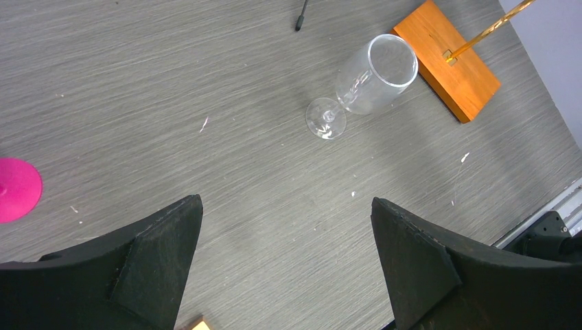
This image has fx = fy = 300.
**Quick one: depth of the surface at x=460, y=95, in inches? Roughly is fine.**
Roughly 20 in from the viewpoint.

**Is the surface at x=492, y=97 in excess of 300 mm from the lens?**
yes

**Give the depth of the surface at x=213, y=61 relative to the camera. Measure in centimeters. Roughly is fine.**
That's 43 cm.

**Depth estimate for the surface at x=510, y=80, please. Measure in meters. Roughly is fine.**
That's 0.59 m.

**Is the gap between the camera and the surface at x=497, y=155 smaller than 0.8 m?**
yes

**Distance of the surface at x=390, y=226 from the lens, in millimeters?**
The depth is 120 mm.

